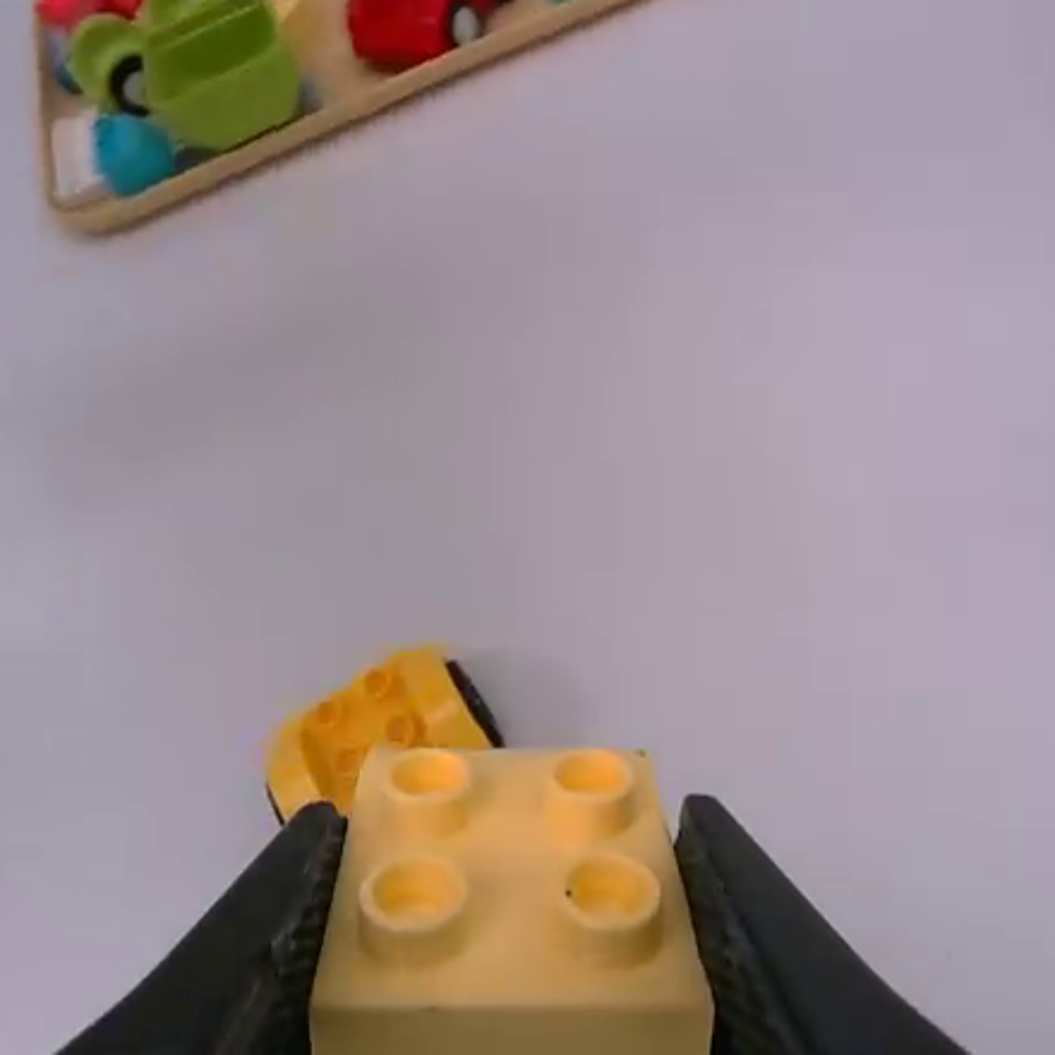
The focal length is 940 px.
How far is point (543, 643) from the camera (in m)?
0.28
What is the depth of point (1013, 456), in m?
0.27
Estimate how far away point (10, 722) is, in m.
0.31
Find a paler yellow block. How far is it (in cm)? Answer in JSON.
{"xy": [509, 936], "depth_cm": 7.7}
